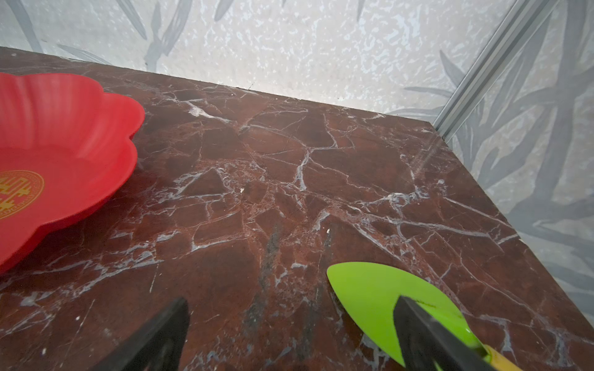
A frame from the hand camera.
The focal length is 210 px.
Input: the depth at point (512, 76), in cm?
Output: Approx. 34.2 cm
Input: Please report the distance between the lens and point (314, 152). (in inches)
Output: Approx. 11.9 in
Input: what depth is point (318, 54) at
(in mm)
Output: Approx. 385 mm
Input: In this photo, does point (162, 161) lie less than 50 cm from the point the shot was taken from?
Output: Yep
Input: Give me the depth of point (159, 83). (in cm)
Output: Approx. 35.9 cm
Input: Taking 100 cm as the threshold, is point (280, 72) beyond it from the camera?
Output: Nope
